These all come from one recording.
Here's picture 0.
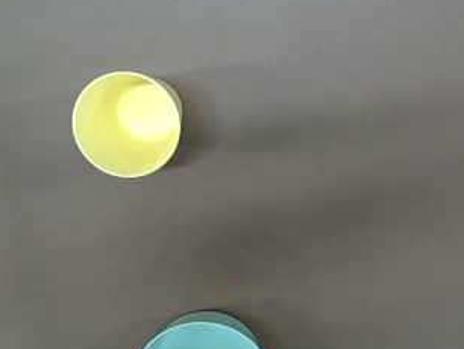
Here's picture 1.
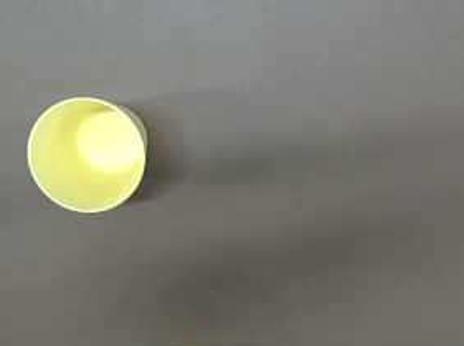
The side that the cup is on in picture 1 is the left.
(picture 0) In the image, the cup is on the left.
